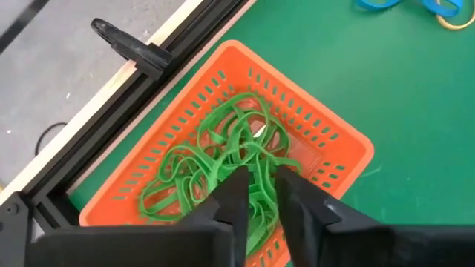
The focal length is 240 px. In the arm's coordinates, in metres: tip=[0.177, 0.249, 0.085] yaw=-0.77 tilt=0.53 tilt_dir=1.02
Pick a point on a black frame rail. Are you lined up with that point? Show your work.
Black frame rail: pixel (134, 98)
Spot straight below the gripper: (266, 176)
Error right in the picture ≈ -0.109 m
Error up in the picture ≈ 0.065 m
Picture right, in the arm's axes = (cos(yaw), sin(yaw)) = (cos(-0.77), sin(-0.77)) = (0.718, -0.696)
Picture up, in the arm's axes = (-sin(yaw), cos(yaw)) = (0.696, 0.718)
Move = error right × picture right + error up × picture up = -0.109 × (0.718, -0.696) + 0.065 × (0.696, 0.718) = (-0.033, 0.123) m
Goal = tip + move = (0.177, 0.249) + (-0.033, 0.123) = (0.144, 0.372) m
Length of the move = √((-0.033)² + 0.123²) = 0.127 m
Lined up (within 0.02 m)? 0.127 ≥ 0.02, so no
